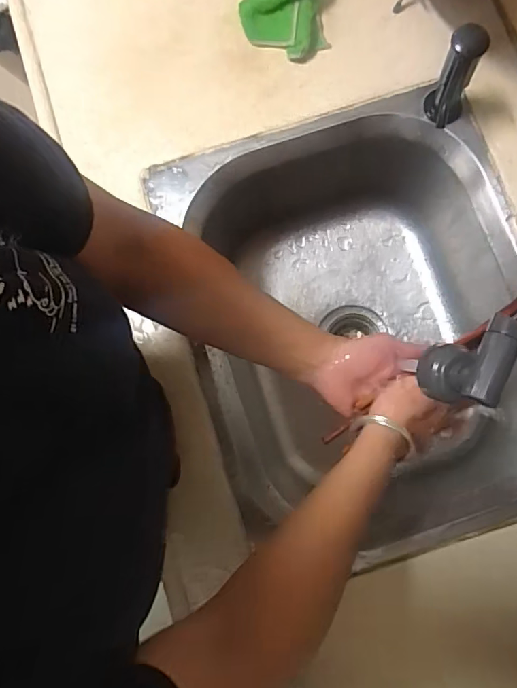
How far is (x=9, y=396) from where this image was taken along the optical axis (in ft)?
1.515

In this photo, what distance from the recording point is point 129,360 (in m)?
0.479

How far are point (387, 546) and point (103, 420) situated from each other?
1.033 feet

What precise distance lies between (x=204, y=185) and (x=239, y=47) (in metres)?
0.187

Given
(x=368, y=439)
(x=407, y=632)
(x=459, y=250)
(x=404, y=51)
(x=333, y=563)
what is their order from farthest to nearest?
(x=459, y=250) → (x=404, y=51) → (x=407, y=632) → (x=368, y=439) → (x=333, y=563)

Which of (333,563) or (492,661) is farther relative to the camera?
(492,661)

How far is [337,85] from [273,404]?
0.441 meters

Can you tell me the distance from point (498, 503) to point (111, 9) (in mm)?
766

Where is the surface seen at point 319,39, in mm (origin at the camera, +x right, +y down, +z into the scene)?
(76, -377, 569)

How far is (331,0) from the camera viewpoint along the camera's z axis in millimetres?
591

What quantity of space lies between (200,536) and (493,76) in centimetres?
63.7

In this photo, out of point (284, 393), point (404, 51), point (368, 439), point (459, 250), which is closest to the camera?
point (368, 439)

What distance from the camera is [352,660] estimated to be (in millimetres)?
489

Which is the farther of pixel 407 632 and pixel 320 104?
pixel 320 104

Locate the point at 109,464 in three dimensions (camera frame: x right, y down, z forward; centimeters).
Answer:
(-13.9, 11.5, 47.7)

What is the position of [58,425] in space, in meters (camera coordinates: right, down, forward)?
(-0.185, 0.076, 0.472)

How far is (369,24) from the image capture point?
57.4 cm

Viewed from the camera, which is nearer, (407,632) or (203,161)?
(407,632)

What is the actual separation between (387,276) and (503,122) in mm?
268

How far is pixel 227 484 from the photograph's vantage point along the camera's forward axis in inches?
20.58

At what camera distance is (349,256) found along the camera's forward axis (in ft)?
2.419

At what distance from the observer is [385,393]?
1.487 feet

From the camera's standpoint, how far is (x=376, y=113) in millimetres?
564
